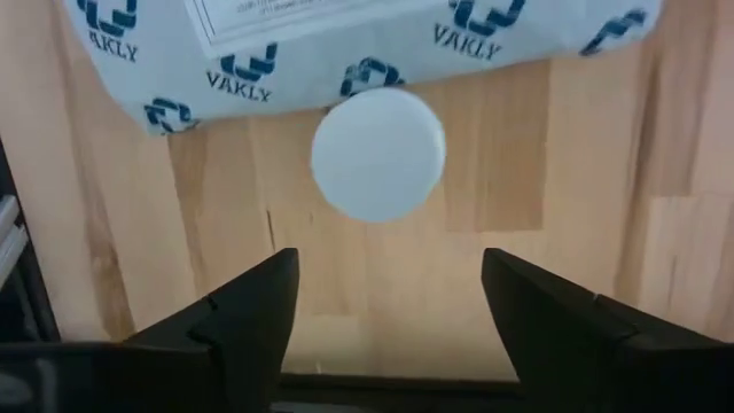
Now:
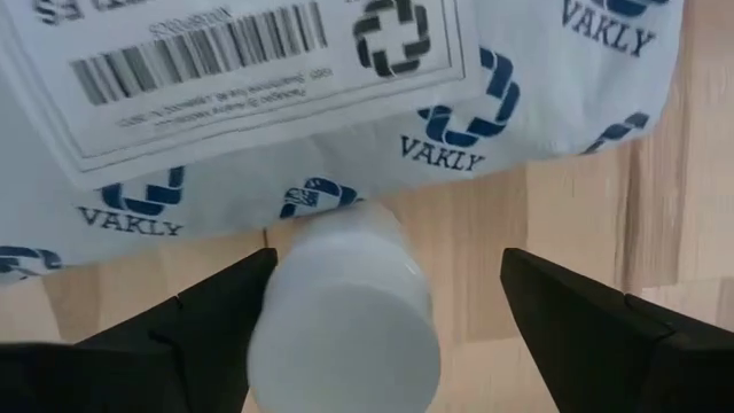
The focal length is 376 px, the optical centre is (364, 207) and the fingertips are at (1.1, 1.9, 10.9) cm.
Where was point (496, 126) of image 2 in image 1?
[510, 17]
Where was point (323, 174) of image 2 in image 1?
[375, 55]
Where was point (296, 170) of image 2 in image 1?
[355, 51]
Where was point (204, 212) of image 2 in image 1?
[287, 84]
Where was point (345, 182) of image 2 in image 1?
[391, 63]
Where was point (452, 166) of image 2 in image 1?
[474, 54]
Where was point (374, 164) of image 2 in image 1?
[412, 48]
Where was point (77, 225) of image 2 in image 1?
[204, 85]
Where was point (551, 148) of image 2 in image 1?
[557, 40]
